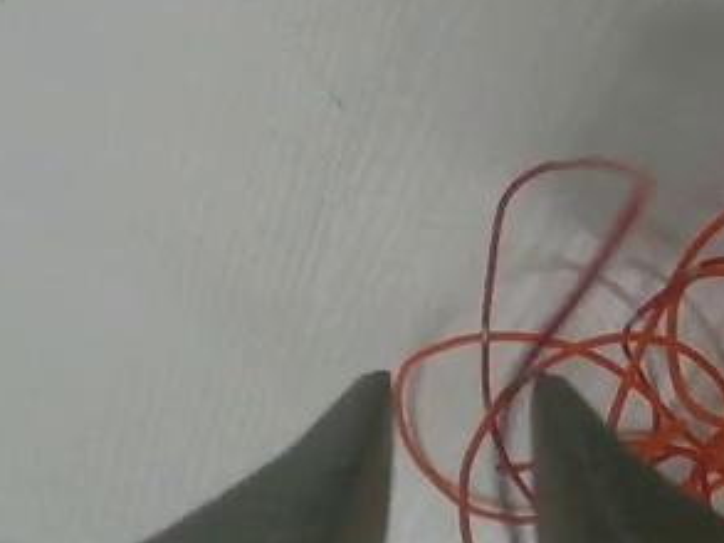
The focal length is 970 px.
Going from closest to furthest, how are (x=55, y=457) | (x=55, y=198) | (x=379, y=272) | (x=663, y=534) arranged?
(x=663, y=534) < (x=379, y=272) < (x=55, y=198) < (x=55, y=457)

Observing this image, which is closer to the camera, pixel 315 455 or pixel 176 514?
pixel 315 455

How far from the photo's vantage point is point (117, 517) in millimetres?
279

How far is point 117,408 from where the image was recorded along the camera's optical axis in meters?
0.266

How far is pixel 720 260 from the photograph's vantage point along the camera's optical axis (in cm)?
19.0

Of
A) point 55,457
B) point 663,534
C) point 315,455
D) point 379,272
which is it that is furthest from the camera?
point 55,457

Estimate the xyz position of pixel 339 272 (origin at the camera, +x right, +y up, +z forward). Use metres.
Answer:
(-0.004, 0.000, 0.227)

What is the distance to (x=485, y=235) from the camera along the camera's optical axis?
211 mm

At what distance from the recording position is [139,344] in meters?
0.256

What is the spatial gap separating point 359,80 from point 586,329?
74 millimetres

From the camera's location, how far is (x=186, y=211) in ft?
0.781

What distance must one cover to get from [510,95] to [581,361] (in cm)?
6.0

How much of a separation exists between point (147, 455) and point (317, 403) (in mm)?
56

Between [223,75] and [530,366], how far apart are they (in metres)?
0.096

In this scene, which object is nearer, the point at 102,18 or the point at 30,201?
the point at 102,18

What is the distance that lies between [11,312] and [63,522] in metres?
0.065

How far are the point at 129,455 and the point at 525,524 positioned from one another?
110mm

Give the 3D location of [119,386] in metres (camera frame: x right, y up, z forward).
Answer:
(-0.063, -0.030, 0.263)

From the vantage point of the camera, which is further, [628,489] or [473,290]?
[473,290]

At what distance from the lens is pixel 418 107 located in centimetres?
20.8

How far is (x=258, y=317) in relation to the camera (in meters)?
0.240

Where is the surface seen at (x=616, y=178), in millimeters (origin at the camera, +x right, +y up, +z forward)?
(53, 20, 196)

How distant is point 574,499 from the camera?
3.74 inches
